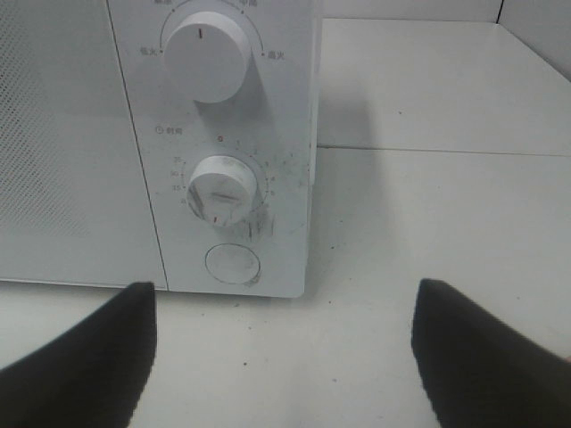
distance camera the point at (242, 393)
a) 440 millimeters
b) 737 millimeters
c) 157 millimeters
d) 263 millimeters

d) 263 millimeters

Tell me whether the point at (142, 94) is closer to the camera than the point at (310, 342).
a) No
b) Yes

b) Yes

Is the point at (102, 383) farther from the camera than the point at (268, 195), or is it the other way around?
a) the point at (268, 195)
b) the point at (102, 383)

a) the point at (268, 195)

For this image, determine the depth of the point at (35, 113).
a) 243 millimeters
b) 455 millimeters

a) 243 millimeters

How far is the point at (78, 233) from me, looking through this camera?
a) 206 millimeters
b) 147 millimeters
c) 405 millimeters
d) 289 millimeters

d) 289 millimeters

